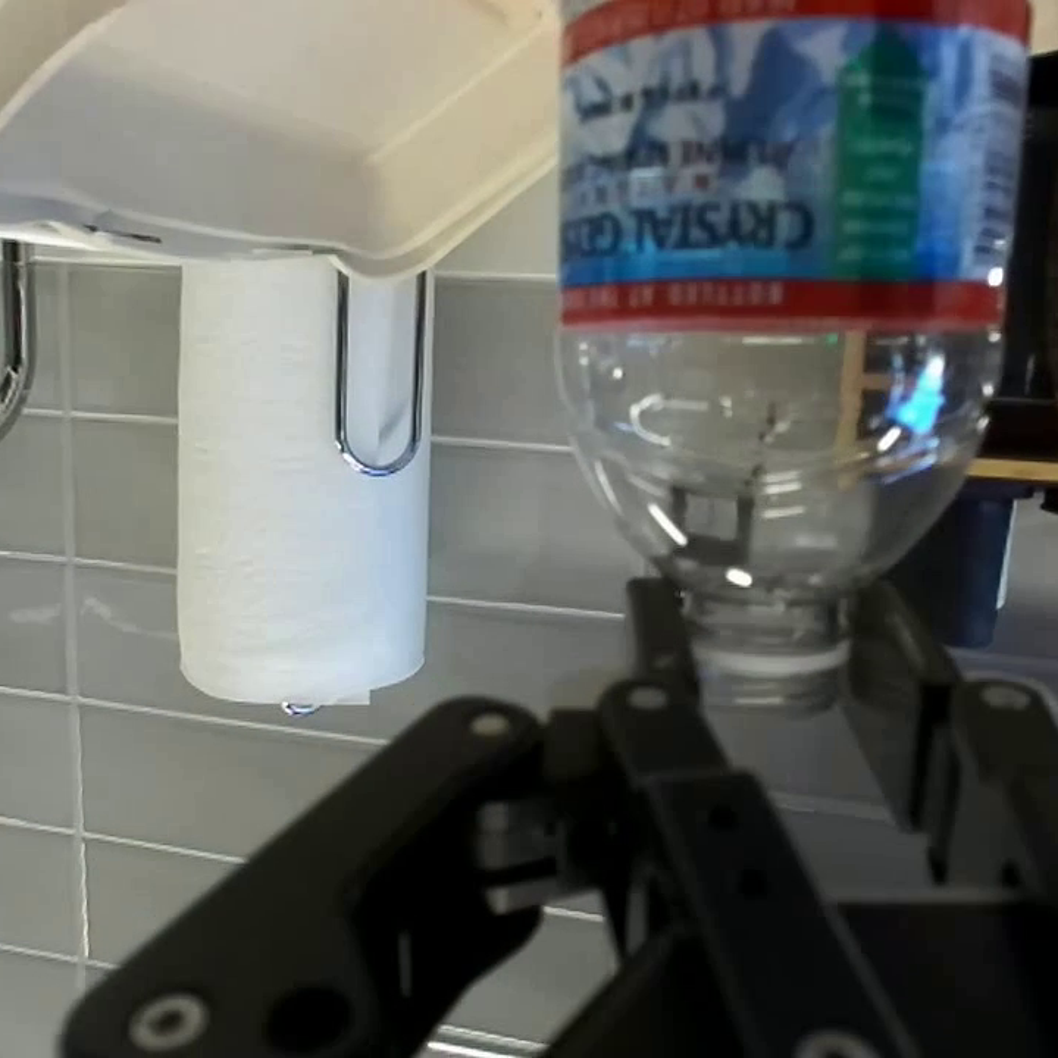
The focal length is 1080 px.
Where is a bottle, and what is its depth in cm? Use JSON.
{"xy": [789, 193], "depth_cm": 12.8}
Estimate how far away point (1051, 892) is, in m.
0.088
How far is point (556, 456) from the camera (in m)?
0.652
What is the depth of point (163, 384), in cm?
71.2
